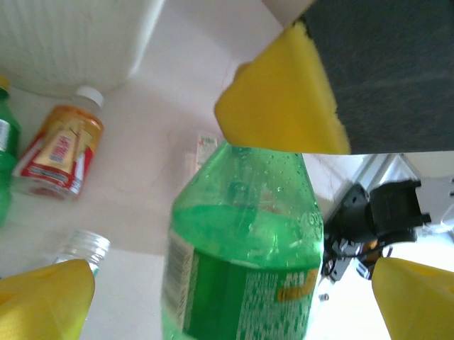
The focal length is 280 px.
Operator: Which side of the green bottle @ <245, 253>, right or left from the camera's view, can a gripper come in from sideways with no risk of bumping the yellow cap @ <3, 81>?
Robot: right
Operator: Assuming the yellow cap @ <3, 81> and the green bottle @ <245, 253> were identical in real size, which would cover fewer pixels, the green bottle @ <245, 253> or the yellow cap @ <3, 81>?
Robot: the yellow cap
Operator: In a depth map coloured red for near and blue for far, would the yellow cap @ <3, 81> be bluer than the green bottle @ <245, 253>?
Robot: yes
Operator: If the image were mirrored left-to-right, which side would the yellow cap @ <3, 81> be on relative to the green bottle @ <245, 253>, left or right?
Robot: right
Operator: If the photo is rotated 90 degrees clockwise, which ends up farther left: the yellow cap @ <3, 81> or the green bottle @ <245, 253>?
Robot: the green bottle
